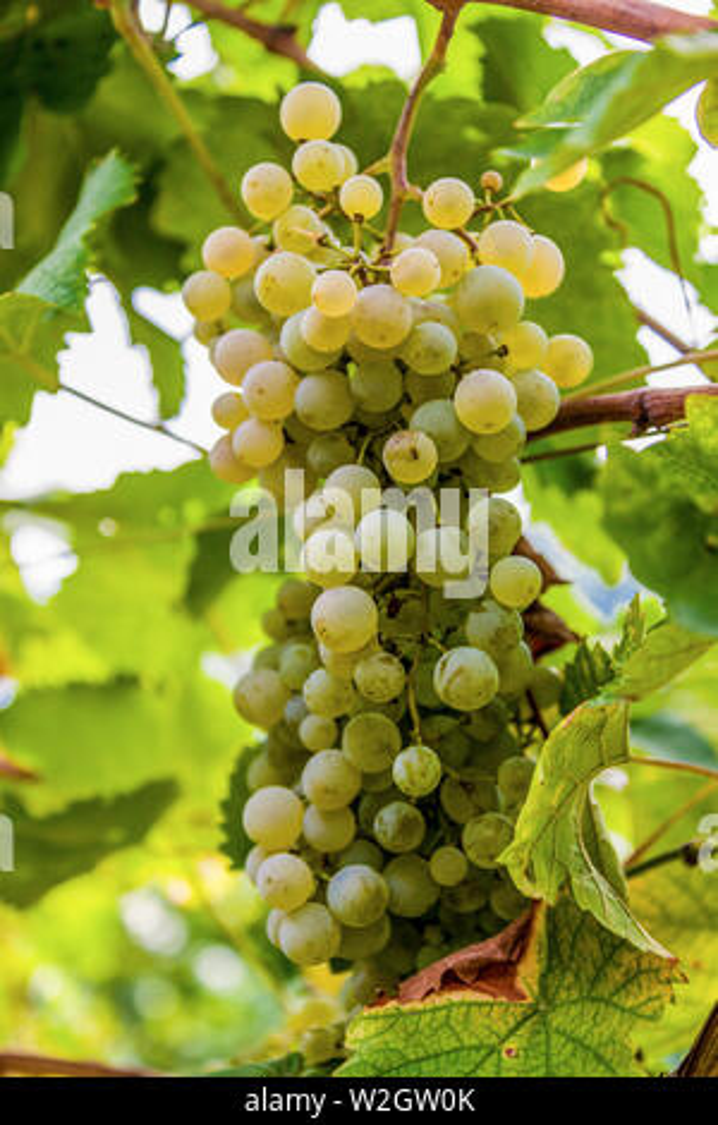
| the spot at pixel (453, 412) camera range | 42.2 cm |
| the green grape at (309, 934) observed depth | 42.2 cm |
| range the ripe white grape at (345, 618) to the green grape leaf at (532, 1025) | 9.9 cm |
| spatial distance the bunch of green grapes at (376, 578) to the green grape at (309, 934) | 8.5 cm |
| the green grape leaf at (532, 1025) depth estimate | 40.0 cm |
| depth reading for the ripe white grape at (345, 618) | 40.6 cm |
